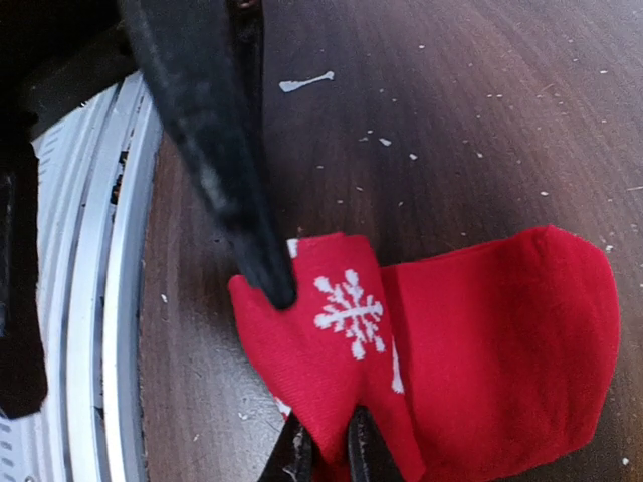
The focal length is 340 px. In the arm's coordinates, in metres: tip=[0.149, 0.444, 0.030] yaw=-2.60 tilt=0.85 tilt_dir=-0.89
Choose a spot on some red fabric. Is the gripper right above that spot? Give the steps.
Red fabric: at (500, 328)
Where the gripper would land: (331, 421)
Offset right in the picture ~ 0.056 m
Offset up in the picture ~ 0.025 m
Picture right, in the arm's axes = (cos(yaw), sin(yaw)) = (cos(-2.60), sin(-2.60)) = (-0.857, -0.516)
Picture up, in the arm's axes = (-sin(yaw), cos(yaw)) = (0.516, -0.857)
Move = offset right * picture right + offset up * picture up = 0.056 * (-0.857, -0.516) + 0.025 * (0.516, -0.857) = (-0.035, -0.050) m
Goal = tip + move = (0.149, 0.444) + (-0.035, -0.050) = (0.114, 0.394) m
Length of the move = sqrt((-0.035)**2 + (-0.050)**2) = 0.061 m
Lined up (within 0.02 m)? 0.061 >= 0.02, so no
